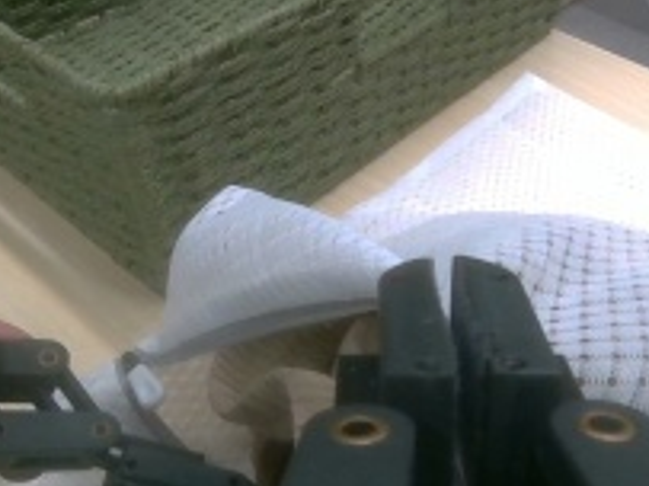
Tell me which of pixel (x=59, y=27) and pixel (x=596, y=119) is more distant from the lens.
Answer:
It would be pixel (x=59, y=27).
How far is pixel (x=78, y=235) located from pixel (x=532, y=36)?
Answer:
It comes to 336 mm.
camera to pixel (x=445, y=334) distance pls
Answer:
Its depth is about 85 mm.
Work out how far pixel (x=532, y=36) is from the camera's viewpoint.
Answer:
497 mm or so.
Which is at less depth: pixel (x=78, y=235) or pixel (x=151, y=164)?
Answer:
I'd say pixel (x=151, y=164).
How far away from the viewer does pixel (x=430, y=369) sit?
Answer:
I'd estimate 78 mm.
